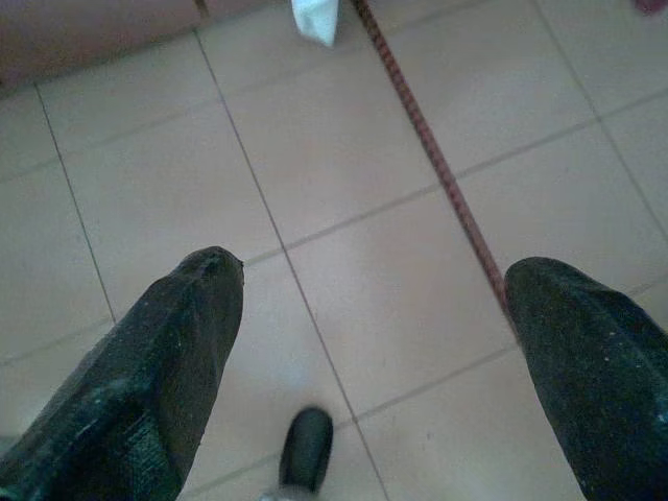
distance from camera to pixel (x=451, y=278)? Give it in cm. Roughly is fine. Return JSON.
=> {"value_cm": 70}
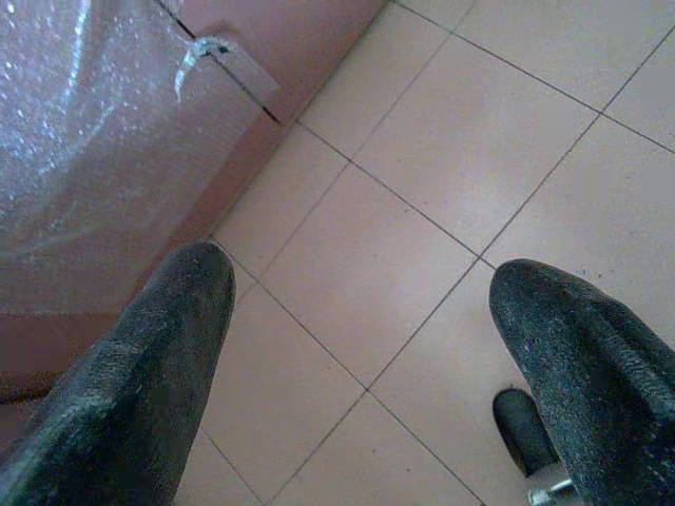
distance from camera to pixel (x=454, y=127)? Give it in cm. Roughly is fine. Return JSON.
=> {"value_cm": 74}
